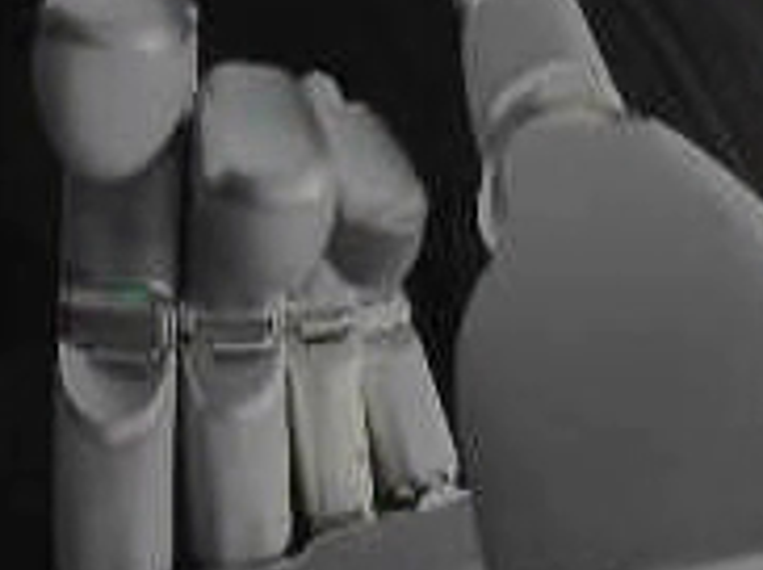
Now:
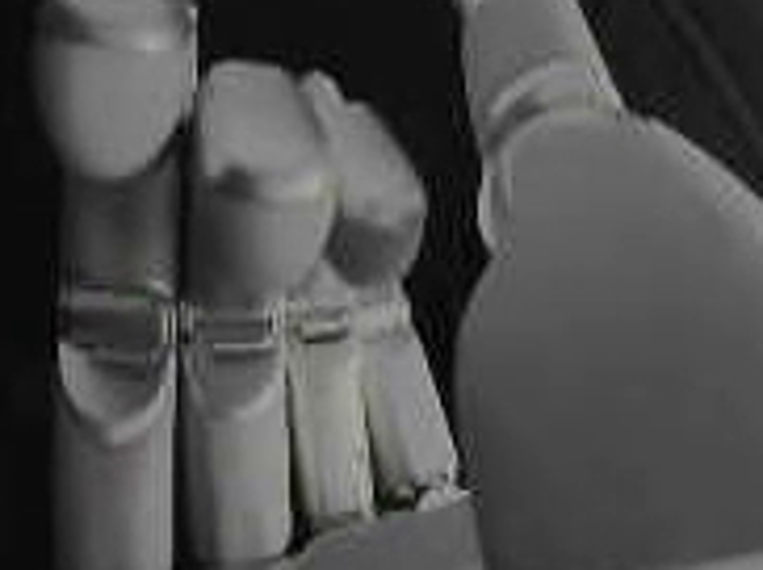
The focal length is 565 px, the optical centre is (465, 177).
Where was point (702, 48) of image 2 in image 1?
[666, 46]
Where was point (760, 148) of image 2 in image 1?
[726, 148]
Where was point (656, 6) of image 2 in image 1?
[619, 3]
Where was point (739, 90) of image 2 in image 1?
[704, 89]
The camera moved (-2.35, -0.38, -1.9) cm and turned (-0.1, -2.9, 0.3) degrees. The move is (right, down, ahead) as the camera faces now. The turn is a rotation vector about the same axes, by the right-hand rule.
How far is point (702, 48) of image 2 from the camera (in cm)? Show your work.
In image 1: (666, 46)
Lens distortion: too large to triangulate
Estimated depth ≈ 103.0 cm
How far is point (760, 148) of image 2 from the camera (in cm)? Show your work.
In image 1: (726, 148)
Lens distortion: too large to triangulate
Estimated depth ≈ 107.8 cm
